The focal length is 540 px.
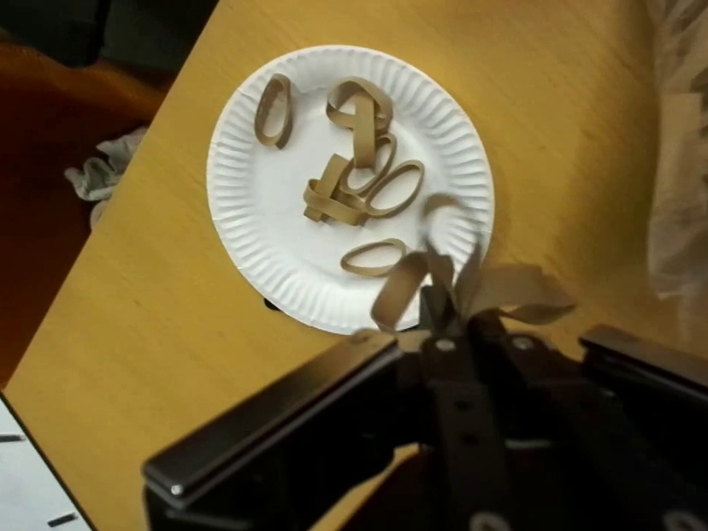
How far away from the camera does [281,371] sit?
514 mm

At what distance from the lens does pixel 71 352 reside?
58.9 cm

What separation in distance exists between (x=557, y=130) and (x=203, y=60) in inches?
10.36

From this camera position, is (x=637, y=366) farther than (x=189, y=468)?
Yes

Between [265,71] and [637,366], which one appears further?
[265,71]

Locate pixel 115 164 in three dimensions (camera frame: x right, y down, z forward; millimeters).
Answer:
(-322, -136, 737)

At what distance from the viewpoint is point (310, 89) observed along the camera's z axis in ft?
1.277

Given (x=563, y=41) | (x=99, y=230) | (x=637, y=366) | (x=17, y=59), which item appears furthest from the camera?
(x=17, y=59)

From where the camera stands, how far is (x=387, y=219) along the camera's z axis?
1.364 feet

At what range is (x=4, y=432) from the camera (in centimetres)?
68.4

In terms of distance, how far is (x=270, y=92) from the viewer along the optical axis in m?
0.394

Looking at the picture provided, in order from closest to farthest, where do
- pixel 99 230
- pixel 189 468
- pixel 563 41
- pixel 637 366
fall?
pixel 189 468
pixel 637 366
pixel 563 41
pixel 99 230

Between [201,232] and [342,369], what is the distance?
15.27 inches

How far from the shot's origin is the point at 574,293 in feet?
1.306

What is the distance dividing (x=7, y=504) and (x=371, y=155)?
740 mm

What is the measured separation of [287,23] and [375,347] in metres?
0.325

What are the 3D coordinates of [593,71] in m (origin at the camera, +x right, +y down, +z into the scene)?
(0.150, -0.122, 0.337)

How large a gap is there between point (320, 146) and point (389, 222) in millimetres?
78

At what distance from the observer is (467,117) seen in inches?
14.13

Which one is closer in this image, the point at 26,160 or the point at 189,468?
the point at 189,468

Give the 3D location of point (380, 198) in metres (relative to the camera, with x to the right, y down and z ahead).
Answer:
(0.021, -0.051, 0.411)

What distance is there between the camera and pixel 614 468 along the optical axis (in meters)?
0.078

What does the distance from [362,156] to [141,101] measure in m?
0.307
